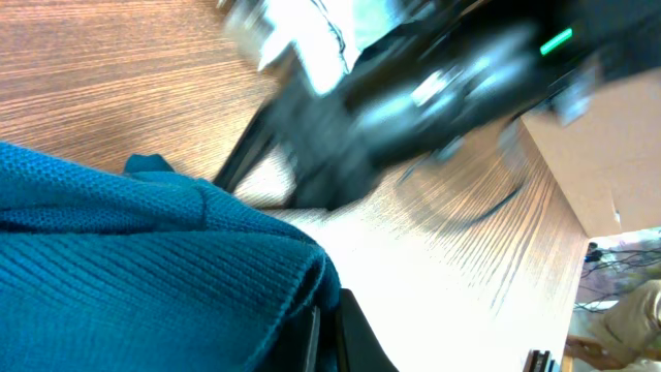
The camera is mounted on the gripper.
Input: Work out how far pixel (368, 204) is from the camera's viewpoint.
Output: 36.2 centimeters
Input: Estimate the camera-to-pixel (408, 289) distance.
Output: 35.6 centimeters
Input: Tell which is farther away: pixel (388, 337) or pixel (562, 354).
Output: pixel (562, 354)
